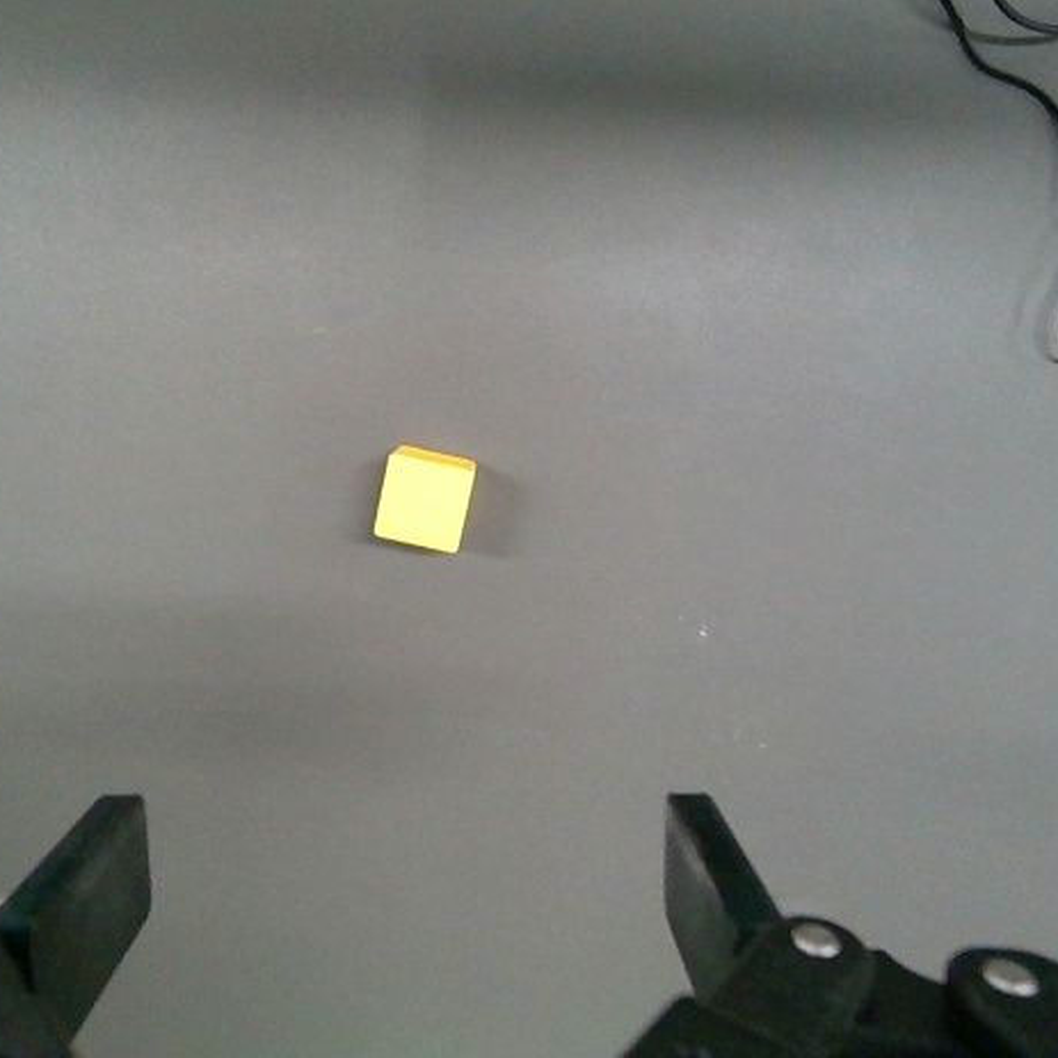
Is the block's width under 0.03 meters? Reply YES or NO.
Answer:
NO
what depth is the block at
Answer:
roughly 0.511 meters
